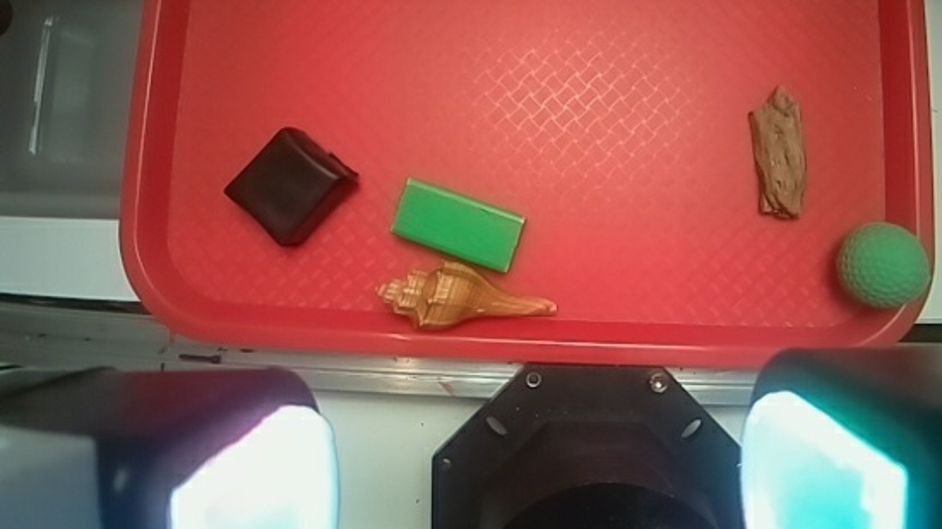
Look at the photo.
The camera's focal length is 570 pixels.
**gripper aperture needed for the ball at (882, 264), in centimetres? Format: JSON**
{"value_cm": 4.3}

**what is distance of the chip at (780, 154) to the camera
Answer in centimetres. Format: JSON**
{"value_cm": 29.2}

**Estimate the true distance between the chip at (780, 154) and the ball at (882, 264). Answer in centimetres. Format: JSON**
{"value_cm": 7.2}

